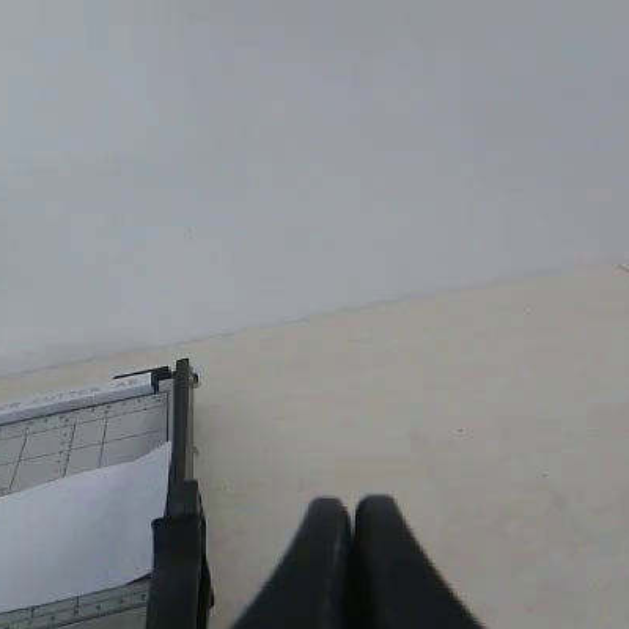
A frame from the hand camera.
- how far forward along the approach axis is the paper at [7, 551] relative to the finger tips
- 24 cm
- What advance is still needed to bring the fingertips level with the cutter blade at [180, 537]?
- 18 cm
- From the wrist camera, does the cutter blade at [180, 537] show up left or right of the gripper?
- left
- How far left or right should I steer the arm to line up with the paper at [7, 551]?
- left: 17 cm
